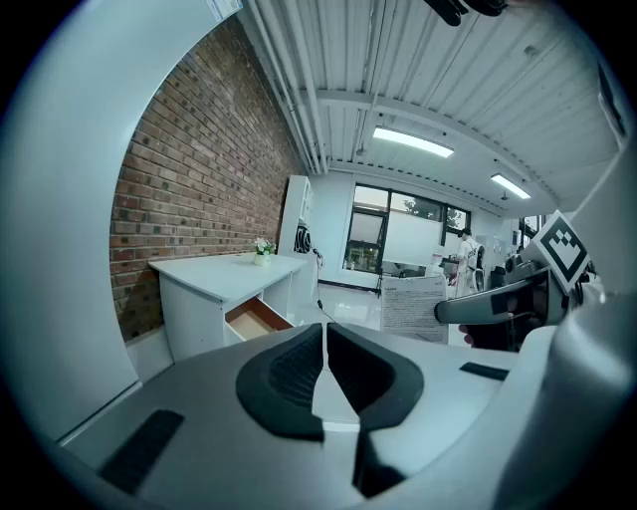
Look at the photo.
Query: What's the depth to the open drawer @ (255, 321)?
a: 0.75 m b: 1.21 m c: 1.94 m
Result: a
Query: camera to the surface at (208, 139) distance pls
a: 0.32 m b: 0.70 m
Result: b
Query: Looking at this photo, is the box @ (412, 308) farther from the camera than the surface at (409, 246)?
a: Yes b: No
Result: b
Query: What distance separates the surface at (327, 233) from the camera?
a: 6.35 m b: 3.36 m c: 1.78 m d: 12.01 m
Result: b
